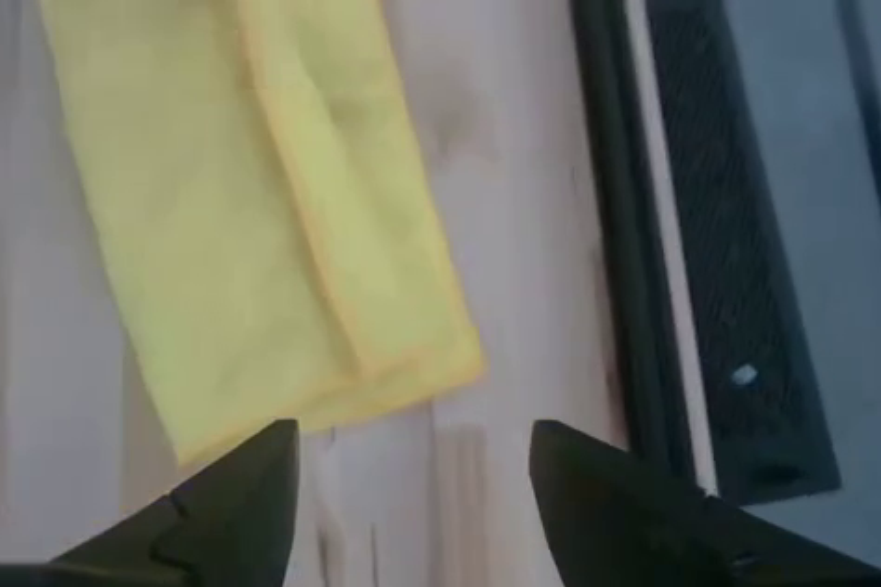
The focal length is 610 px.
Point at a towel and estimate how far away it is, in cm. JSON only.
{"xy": [285, 281], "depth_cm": 26.6}
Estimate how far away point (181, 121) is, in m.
0.268
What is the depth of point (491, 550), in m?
0.264
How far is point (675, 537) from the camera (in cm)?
6.6
